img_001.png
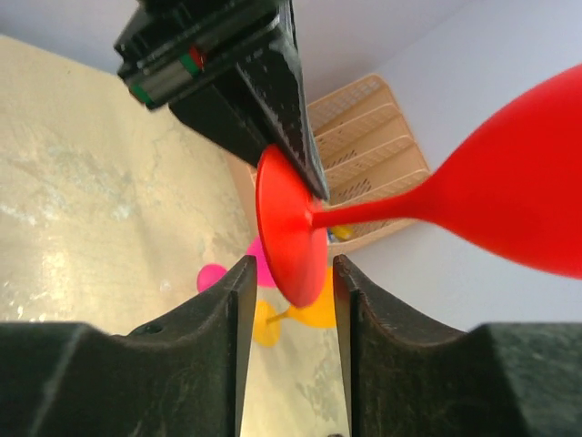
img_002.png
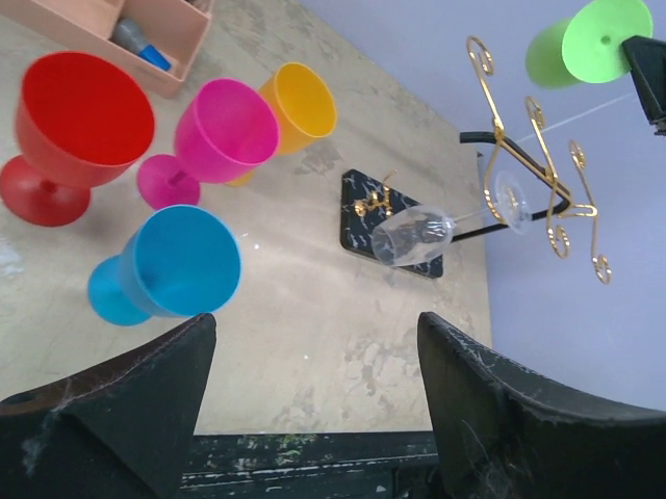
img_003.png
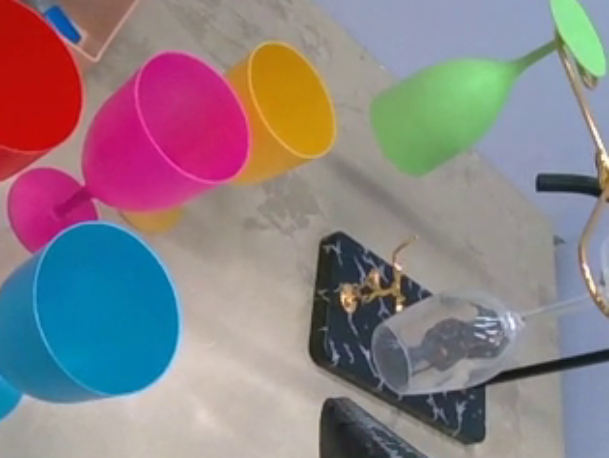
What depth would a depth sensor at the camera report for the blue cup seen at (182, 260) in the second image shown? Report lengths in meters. about 0.365 m
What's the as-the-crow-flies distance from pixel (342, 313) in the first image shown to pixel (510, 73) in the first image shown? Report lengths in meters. about 0.798 m
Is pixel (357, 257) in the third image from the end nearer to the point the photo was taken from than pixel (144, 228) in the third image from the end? no
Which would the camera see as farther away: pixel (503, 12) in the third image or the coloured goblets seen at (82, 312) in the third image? pixel (503, 12) in the third image
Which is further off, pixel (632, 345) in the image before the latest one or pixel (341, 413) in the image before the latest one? pixel (632, 345) in the image before the latest one
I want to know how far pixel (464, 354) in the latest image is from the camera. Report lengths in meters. about 0.546 m
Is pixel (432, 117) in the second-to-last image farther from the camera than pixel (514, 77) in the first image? yes
